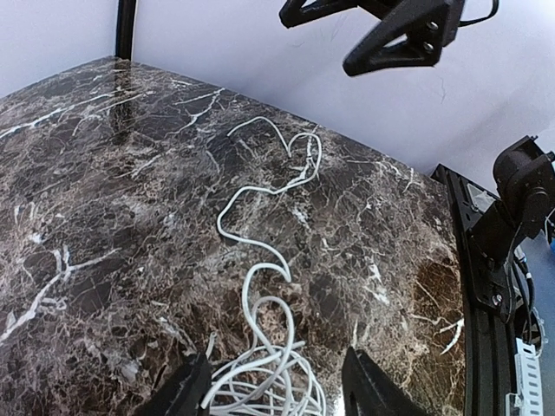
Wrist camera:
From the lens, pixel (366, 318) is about 221 mm away.
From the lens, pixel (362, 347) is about 201 mm away.
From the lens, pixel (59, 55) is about 427 mm away.
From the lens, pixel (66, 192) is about 234 mm away.
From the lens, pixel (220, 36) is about 503 mm away.
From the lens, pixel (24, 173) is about 234 mm away.
